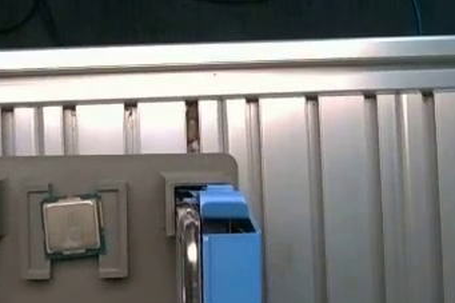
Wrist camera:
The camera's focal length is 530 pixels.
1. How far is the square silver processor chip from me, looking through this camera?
The square silver processor chip sits about 12.6 inches away.
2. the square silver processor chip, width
I'd estimate 1.3 inches.
